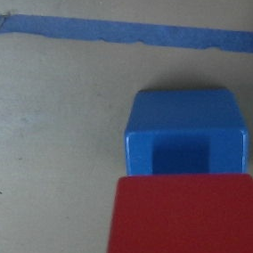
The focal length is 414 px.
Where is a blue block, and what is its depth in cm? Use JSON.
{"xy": [185, 131], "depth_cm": 16.4}
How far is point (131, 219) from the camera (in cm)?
12.7
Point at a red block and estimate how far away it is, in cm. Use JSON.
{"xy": [194, 234], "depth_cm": 12.1}
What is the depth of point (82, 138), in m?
0.22
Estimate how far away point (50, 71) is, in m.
0.21
